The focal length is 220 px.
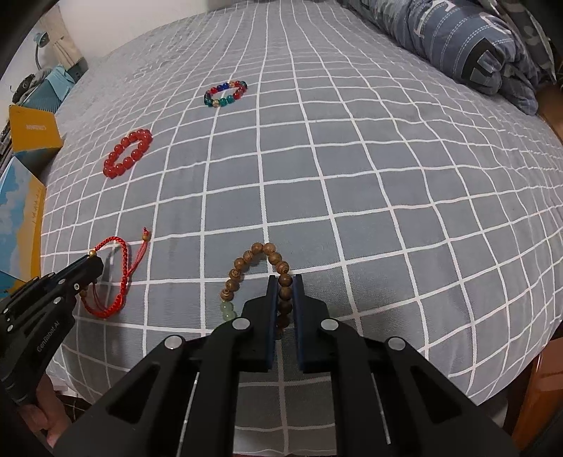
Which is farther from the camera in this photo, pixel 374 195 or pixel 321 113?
pixel 321 113

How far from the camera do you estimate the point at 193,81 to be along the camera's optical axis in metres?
0.29

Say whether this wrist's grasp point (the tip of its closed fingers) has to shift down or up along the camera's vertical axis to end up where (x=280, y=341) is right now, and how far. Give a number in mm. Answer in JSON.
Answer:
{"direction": "down", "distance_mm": 31}

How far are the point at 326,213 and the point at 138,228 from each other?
0.16 m

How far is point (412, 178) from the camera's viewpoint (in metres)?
0.17

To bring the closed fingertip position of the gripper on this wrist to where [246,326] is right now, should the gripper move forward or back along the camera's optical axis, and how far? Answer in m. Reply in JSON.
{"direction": "back", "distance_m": 0.059}

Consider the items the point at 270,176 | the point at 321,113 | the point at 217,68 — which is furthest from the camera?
the point at 217,68

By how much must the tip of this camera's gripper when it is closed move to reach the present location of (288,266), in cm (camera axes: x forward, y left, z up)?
(0.2, 0.1, 1.3)

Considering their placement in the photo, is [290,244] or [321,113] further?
[321,113]

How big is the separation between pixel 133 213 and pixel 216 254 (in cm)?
10.5

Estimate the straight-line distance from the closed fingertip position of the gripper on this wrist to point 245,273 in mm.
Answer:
33

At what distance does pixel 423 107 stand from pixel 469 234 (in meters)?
0.18

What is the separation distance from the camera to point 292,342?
0.12m

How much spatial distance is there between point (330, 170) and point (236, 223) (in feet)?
0.29

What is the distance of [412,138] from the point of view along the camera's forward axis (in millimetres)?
187

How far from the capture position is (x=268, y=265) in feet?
0.47

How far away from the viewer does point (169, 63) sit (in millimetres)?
384

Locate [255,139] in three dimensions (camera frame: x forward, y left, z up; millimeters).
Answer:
(196, 31, 87)

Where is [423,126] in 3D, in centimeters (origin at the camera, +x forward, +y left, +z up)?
(19.4, -15.8, 11.9)

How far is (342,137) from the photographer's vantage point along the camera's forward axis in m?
0.19

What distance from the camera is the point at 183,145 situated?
0.20 metres

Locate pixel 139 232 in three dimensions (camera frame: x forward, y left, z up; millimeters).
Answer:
(160, 132, -3)

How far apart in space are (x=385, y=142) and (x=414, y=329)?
16.8 cm

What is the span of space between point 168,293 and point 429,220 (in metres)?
0.21

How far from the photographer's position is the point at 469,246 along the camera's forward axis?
0.448ft

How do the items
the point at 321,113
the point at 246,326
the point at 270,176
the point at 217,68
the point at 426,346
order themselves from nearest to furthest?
1. the point at 246,326
2. the point at 426,346
3. the point at 270,176
4. the point at 321,113
5. the point at 217,68

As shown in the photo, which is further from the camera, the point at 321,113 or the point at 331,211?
the point at 321,113
